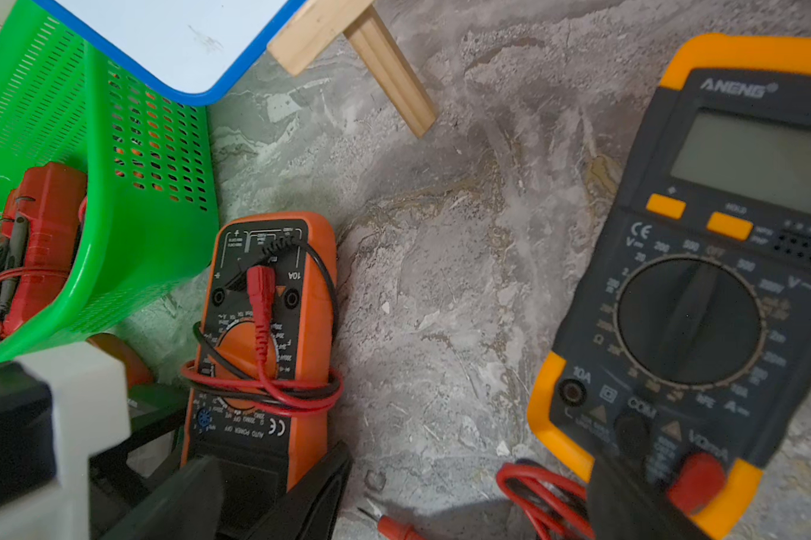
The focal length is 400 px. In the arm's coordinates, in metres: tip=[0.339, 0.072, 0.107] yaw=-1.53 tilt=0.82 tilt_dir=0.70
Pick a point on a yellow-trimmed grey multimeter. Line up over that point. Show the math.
Yellow-trimmed grey multimeter: at (725, 275)
Going straight down, the gripper lands at: (533, 409)
Offset right in the image ≈ 0.069 m
Offset up in the image ≈ 0.049 m
Image right, in the arm's axes = (cos(yaw), sin(yaw)) = (cos(-1.53), sin(-1.53)) = (0.041, -0.999)
Image up, in the arm's axes = (-sin(yaw), cos(yaw)) = (0.999, 0.041)
Move = offset right × image right + offset up × image up = 0.069 × (0.041, -0.999) + 0.049 × (0.999, 0.041) = (0.052, -0.067) m
New position = tip + move = (0.339, 0.072) + (0.052, -0.067) = (0.391, 0.005) m
Length of the move = √(0.052² + (-0.067)²) = 0.085 m
Lined up to begin with (within 0.02 m)? 0.085 ≥ 0.02, so no
